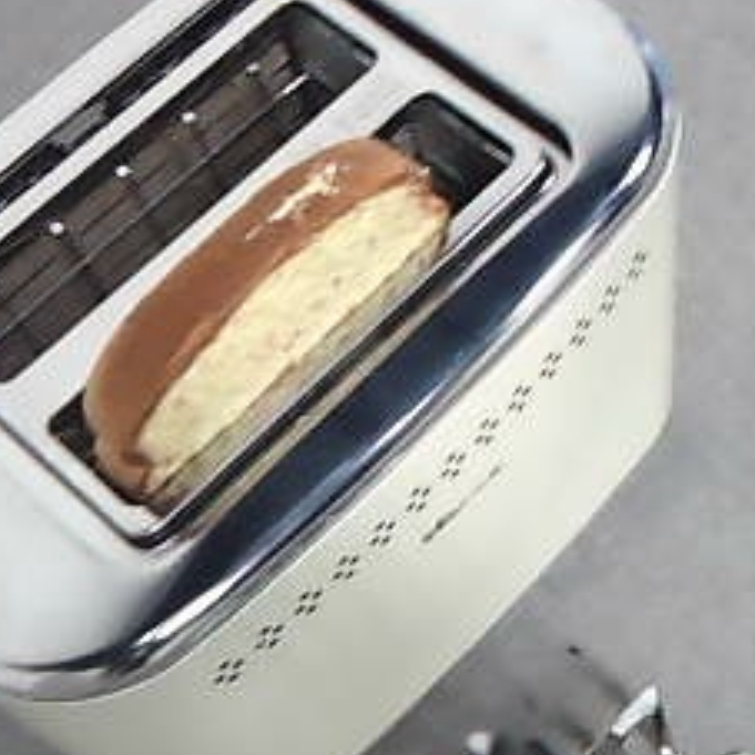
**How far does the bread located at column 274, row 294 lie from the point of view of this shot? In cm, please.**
35.0 centimetres

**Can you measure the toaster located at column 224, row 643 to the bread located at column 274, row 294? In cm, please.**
9.0 centimetres

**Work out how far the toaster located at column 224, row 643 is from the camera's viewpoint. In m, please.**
0.377 metres

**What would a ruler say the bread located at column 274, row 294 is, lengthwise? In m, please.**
0.104 metres

